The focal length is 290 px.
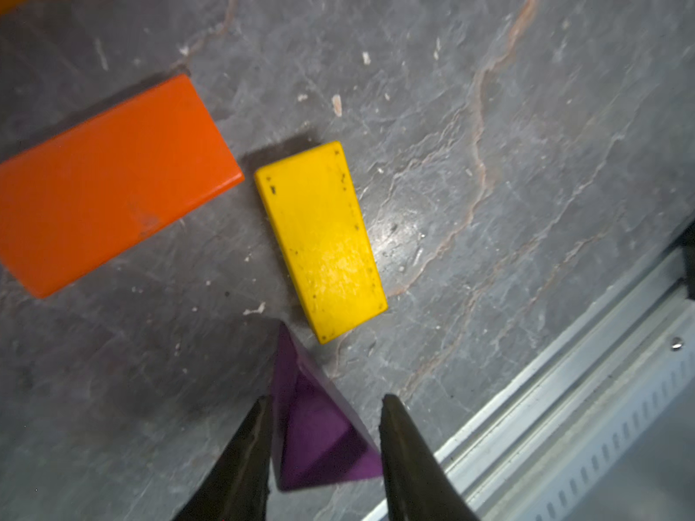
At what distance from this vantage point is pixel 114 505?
100mm

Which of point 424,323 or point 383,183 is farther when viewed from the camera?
point 424,323

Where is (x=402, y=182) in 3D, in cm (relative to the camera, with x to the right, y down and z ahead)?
(2.2, -3.0, 11.9)

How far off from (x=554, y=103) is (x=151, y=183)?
0.172 m

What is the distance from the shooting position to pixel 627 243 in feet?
0.608

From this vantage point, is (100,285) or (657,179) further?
(657,179)

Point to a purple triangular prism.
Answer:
(310,427)

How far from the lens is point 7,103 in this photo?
6.8 cm

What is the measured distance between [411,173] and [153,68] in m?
0.094

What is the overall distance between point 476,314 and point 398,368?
4.7 centimetres

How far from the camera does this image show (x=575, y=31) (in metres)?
0.139

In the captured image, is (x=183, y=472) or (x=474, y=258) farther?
(x=474, y=258)

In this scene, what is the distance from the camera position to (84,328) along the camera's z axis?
0.280 ft

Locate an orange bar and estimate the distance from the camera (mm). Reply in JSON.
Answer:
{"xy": [93, 184], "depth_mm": 68}

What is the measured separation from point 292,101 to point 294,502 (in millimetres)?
155

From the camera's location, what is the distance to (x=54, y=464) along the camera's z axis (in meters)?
0.090

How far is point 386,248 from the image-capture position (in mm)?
122

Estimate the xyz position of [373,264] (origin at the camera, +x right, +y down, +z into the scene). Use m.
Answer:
(0.009, 0.001, 0.105)

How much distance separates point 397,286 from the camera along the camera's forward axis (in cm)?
12.8

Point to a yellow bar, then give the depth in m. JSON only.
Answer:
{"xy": [320, 239], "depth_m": 0.094}
